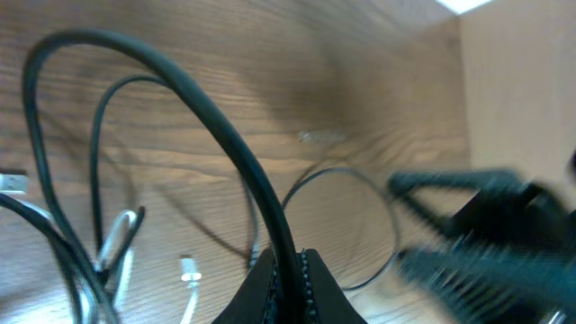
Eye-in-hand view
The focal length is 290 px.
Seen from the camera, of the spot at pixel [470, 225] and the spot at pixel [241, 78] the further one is the spot at pixel [241, 78].
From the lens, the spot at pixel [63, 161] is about 21.5 cm away.
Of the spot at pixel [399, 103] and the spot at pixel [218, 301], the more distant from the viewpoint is the spot at pixel [399, 103].
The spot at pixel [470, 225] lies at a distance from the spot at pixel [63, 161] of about 29.2 cm.
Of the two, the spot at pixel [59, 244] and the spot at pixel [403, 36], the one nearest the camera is the spot at pixel [59, 244].
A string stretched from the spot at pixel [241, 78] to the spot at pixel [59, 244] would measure 21.6 cm.
